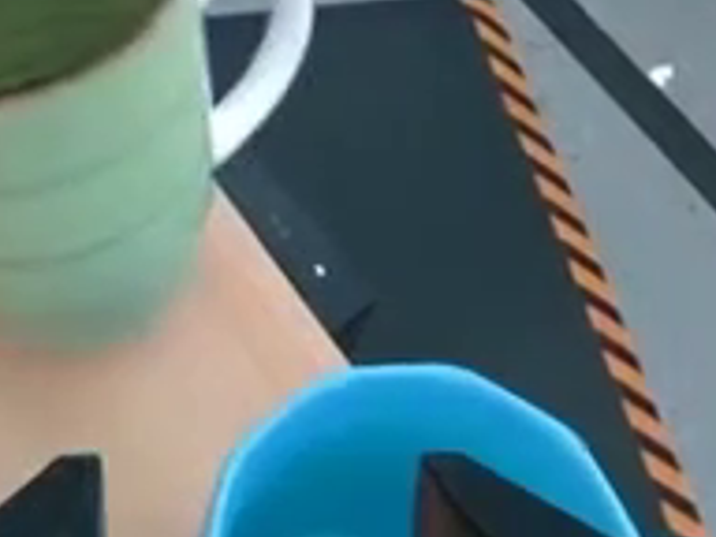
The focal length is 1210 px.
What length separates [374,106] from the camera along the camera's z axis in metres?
1.633

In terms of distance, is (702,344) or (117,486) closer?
(117,486)

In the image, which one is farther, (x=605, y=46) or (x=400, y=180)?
(x=605, y=46)

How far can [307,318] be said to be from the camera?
0.367 metres

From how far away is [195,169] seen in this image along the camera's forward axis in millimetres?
290

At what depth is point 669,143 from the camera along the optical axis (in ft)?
5.713

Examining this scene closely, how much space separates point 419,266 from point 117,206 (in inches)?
49.55

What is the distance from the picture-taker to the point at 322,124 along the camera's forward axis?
159.9 centimetres

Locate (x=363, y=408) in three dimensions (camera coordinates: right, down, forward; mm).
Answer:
(0, 29, 253)

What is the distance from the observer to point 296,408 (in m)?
0.239

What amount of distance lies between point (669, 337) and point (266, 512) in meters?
1.369

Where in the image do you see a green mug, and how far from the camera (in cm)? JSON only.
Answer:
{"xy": [76, 136], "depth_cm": 25.6}

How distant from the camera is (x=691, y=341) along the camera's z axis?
1.592 m

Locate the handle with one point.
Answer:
[255, 5]

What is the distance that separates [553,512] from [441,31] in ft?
5.480

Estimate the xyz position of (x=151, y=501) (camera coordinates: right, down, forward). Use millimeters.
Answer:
(-57, 64, 328)

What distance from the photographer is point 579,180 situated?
1.671m

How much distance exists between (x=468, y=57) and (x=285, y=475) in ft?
4.911
